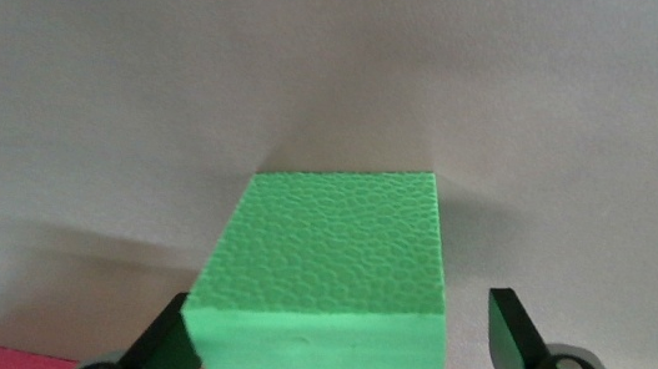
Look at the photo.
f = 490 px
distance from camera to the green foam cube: 102 millimeters.
